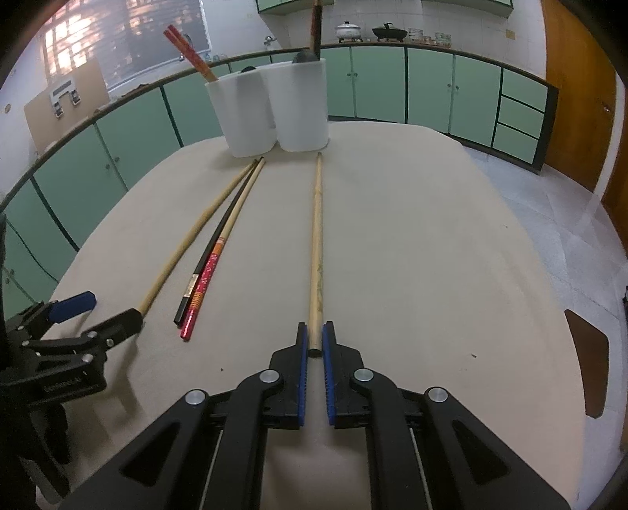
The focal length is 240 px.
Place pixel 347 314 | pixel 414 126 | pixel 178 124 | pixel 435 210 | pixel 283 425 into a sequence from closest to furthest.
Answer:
pixel 283 425
pixel 347 314
pixel 435 210
pixel 414 126
pixel 178 124

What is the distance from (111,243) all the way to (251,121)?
0.796ft

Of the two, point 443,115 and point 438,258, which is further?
point 443,115

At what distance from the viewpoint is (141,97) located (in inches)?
31.22

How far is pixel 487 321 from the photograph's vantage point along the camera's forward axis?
117 millimetres

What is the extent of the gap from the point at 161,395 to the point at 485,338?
198 mm

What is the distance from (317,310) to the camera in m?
0.137

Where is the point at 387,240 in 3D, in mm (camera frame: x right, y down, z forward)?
(54, -20, 170)

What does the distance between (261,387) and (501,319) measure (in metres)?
0.142

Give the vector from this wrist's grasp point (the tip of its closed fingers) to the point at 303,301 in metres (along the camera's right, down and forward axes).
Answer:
(-0.007, -0.016, 0.016)

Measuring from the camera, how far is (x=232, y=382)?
0.379 ft

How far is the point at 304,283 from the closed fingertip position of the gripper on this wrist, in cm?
3.6

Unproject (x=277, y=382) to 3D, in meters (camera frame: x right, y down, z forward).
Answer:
(-0.012, 0.039, 0.074)

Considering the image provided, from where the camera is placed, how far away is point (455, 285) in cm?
13.7

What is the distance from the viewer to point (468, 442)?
4.3cm

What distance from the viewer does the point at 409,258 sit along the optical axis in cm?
15.6

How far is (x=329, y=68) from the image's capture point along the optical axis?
1.569 metres

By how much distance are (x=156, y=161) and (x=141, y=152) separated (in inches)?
4.58

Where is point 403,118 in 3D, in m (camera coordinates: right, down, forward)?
(0.735, -1.222, 1.604)

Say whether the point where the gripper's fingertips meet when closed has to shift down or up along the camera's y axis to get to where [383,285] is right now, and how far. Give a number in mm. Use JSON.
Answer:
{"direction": "up", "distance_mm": 25}

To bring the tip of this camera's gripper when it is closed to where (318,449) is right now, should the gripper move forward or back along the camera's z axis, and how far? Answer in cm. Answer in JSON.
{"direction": "back", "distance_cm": 4.0}

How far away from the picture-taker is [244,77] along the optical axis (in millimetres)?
206

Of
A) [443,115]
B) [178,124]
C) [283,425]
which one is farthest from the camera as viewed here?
[443,115]

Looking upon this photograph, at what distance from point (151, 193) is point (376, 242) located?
0.335m

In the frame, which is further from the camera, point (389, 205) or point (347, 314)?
point (389, 205)

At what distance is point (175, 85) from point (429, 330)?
1.593m
